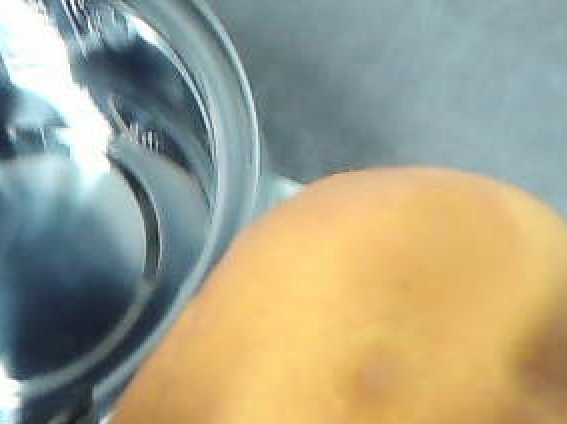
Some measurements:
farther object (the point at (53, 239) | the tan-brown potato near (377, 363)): The point at (53, 239)
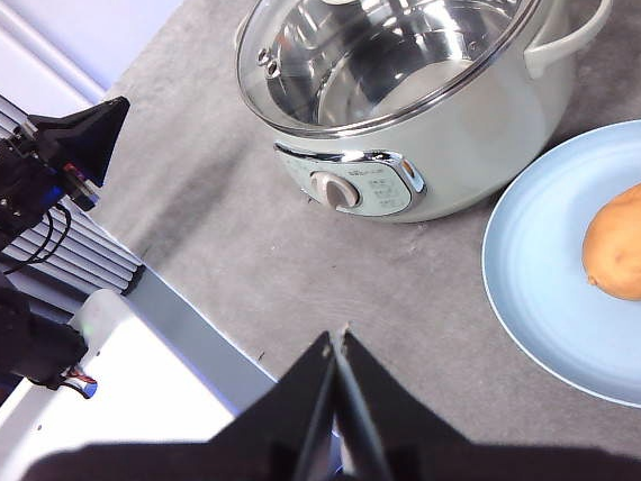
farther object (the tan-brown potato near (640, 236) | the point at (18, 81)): The point at (18, 81)
